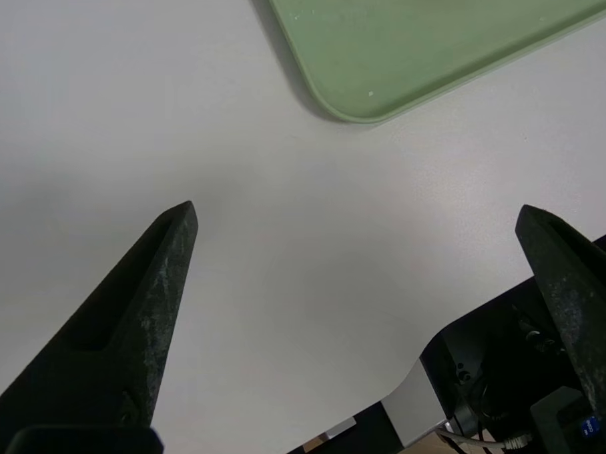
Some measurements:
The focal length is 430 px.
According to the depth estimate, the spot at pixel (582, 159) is 28.3 cm from the camera.
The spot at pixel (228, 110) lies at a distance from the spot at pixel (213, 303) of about 11.1 cm.
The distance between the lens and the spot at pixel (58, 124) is 22.9 cm.
